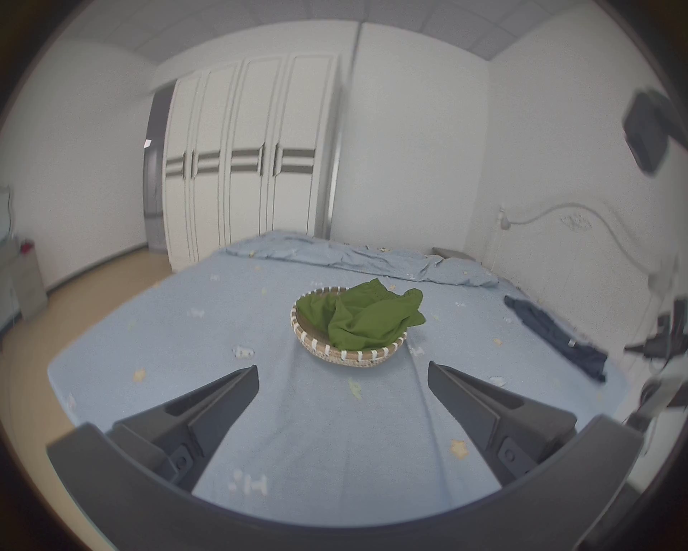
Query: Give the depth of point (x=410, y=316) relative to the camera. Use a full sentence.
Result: Measured from the camera, point (x=410, y=316) is 41 centimeters away.
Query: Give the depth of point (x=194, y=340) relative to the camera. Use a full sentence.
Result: Measured from the camera, point (x=194, y=340) is 35 centimeters away.
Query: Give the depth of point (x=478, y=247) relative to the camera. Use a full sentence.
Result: Measured from the camera, point (x=478, y=247) is 162 centimeters away.
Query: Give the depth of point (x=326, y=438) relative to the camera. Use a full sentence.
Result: Measured from the camera, point (x=326, y=438) is 23 centimeters away.
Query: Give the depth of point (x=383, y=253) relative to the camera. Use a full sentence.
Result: Measured from the camera, point (x=383, y=253) is 111 centimeters away.
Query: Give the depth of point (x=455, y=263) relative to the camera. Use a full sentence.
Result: Measured from the camera, point (x=455, y=263) is 107 centimeters away.
